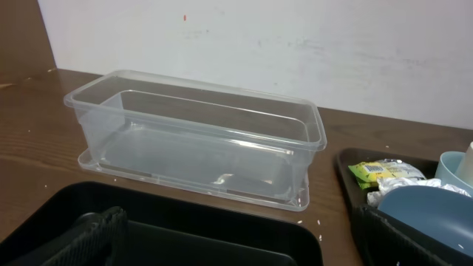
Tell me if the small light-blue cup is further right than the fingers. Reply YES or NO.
YES
